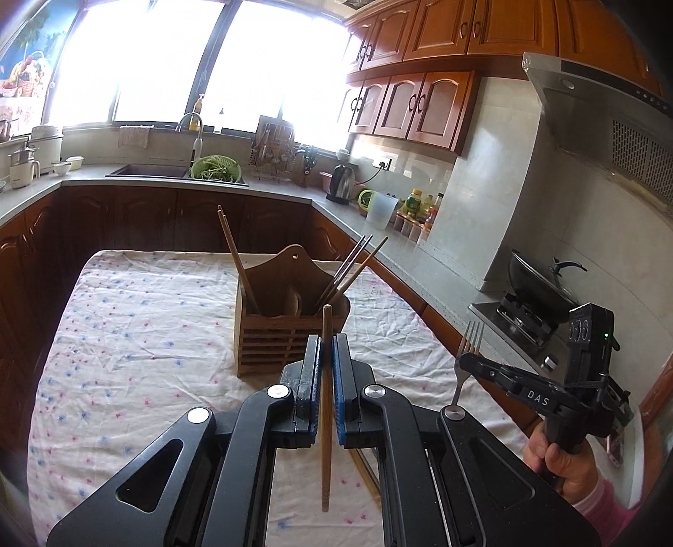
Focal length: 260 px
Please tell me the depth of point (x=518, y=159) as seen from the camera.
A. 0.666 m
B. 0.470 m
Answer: A
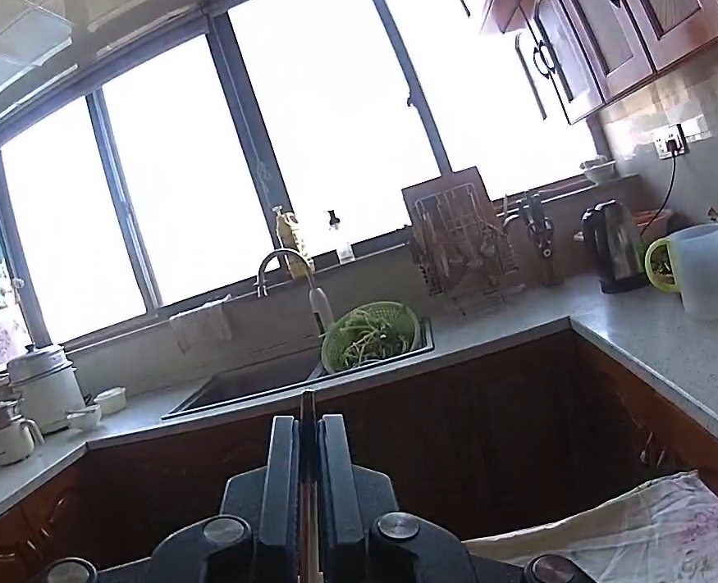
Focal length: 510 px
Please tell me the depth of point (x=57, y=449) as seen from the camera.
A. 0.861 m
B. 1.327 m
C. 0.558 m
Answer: B
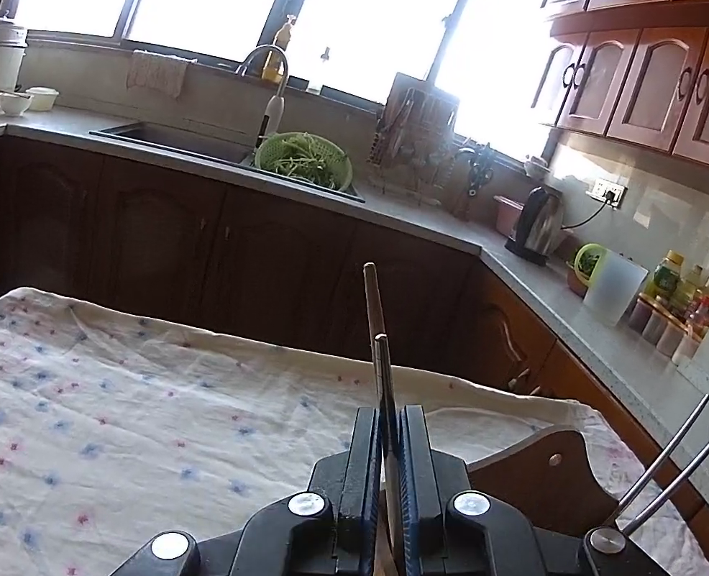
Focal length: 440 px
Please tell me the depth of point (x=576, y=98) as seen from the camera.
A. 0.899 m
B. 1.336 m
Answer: B
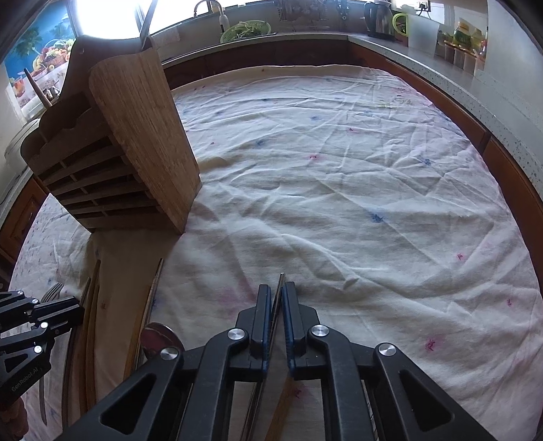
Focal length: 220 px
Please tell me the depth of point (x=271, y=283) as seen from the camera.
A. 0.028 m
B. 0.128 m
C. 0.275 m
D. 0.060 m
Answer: B
